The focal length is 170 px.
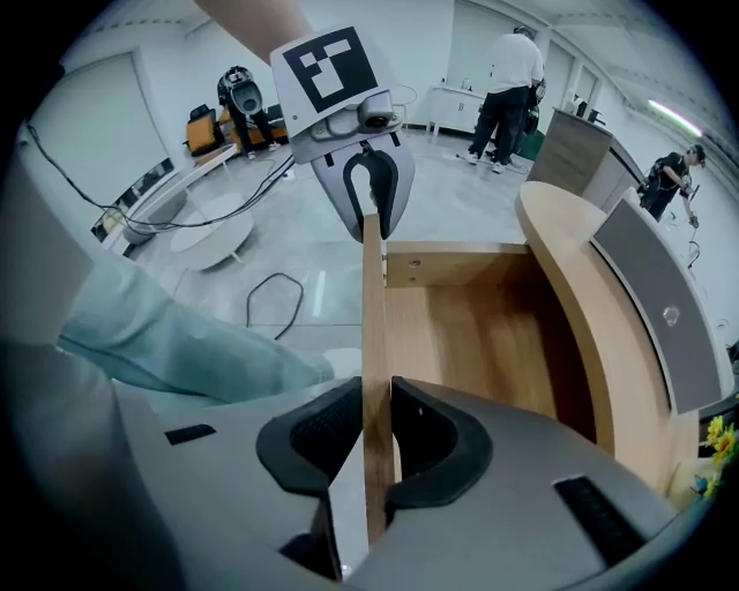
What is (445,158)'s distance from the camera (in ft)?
4.805

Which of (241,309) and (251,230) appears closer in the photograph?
(241,309)

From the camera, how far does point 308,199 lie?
99.1 cm

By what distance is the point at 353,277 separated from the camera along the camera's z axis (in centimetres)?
66.1

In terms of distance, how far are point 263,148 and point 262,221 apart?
7.735 ft

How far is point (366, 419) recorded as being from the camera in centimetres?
9.4

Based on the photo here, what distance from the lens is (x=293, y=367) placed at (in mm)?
346

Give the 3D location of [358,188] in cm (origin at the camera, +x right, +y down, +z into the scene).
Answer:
(-13.1, -70.3, 104.2)

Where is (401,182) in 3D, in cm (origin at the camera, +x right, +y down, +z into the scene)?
(2.3, -11.4, 15.8)

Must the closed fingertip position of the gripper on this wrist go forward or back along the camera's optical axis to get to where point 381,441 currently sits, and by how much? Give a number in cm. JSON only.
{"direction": "back", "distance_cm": 1.9}

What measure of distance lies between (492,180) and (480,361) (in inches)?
70.87

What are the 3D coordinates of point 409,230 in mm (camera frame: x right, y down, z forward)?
(154, -323, 830)

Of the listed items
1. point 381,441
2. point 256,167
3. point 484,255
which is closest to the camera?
point 381,441

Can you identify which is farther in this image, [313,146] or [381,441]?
[313,146]

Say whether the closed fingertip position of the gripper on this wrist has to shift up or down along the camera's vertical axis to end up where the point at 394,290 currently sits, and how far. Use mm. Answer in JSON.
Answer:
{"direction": "up", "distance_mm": 59}

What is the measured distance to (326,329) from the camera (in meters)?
0.553

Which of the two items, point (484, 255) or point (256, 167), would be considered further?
point (256, 167)

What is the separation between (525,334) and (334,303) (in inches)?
21.61

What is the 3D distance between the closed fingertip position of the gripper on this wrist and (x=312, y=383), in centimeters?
32.2

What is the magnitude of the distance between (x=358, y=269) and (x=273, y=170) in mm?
1622

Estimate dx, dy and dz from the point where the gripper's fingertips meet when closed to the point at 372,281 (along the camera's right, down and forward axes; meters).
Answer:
(0.002, -0.064, 0.026)

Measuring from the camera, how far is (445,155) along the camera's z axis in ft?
5.032

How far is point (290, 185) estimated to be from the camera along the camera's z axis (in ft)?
3.679

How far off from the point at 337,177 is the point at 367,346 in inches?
5.93

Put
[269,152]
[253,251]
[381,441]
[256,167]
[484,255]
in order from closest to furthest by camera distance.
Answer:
[381,441] → [484,255] → [253,251] → [256,167] → [269,152]

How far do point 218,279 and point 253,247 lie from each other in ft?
0.774

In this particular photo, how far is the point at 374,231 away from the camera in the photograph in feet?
0.523
